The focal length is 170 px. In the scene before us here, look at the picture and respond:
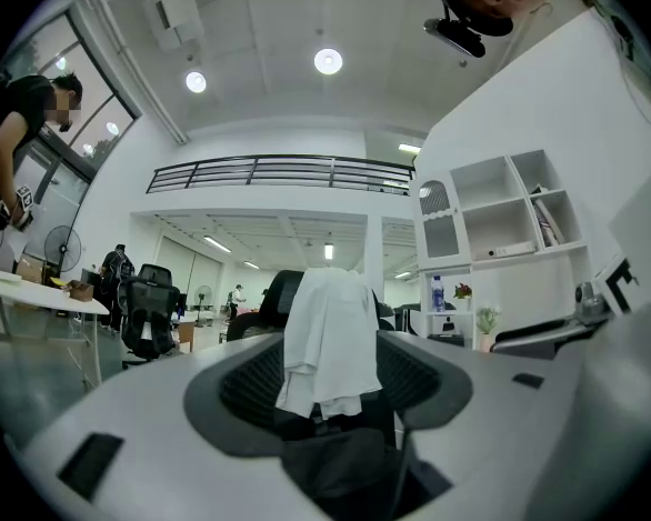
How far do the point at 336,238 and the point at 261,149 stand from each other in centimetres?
262.8

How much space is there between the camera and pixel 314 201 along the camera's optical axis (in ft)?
8.256

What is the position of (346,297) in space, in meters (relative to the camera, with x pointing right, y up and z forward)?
(0.056, -0.101, 0.452)

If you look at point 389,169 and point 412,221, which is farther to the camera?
point 389,169

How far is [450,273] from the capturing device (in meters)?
0.847

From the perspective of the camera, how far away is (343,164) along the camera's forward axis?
2.952m

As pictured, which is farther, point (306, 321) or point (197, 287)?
point (197, 287)

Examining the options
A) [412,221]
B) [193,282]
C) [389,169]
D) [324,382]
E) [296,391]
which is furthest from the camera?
[193,282]

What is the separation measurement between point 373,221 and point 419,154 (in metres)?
1.749

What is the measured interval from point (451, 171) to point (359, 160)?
2.480m

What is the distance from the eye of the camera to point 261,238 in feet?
13.720

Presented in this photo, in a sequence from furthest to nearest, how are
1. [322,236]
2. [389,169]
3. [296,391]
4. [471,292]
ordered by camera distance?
[322,236] → [389,169] → [471,292] → [296,391]

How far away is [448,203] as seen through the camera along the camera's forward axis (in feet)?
2.824

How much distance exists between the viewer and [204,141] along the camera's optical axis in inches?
125.51

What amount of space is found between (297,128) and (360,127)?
154.3 cm

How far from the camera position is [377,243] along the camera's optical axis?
2410 mm

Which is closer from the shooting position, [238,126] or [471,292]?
[471,292]

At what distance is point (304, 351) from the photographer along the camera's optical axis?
0.360 m

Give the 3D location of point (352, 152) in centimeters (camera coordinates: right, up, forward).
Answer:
(56.7, 229.9, 315.0)

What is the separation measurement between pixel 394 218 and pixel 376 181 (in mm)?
947

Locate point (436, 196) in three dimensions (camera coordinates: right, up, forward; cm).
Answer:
(71.9, 41.8, 92.3)

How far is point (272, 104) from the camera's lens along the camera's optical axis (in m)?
3.072

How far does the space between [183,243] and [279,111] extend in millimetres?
4745
